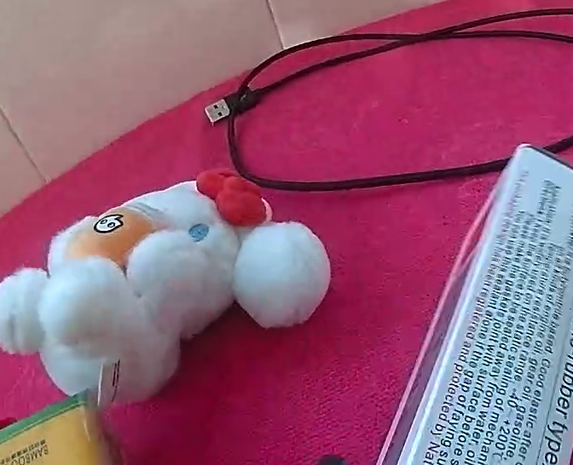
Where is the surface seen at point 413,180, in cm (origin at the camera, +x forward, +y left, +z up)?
(20.4, -4.9, 2.1)

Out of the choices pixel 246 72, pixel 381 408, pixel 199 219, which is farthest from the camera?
pixel 246 72

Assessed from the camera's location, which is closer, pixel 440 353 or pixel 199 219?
pixel 440 353

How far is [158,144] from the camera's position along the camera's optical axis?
32.8 centimetres

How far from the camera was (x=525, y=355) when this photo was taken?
0.090 m

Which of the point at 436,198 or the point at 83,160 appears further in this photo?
the point at 83,160

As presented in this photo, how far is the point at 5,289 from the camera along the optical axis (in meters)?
0.151

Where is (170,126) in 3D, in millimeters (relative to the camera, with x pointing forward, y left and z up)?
(341, 79, 72)

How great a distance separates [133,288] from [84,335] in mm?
19

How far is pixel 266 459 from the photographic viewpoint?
142 millimetres

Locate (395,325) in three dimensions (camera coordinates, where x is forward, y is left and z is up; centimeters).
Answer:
(15.8, -3.4, -2.9)

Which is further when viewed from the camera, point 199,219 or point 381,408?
point 199,219

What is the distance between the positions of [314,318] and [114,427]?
0.270 feet

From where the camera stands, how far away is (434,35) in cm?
30.6

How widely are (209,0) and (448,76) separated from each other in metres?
0.176

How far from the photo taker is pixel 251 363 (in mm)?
169

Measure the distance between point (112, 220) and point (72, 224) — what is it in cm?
16.2

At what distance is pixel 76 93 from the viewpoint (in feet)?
1.135

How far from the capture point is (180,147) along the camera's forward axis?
0.310 m

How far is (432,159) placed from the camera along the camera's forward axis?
0.214m

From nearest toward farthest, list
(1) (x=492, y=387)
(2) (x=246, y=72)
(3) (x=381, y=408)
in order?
(1) (x=492, y=387) → (3) (x=381, y=408) → (2) (x=246, y=72)

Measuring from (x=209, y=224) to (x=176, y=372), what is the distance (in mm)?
52
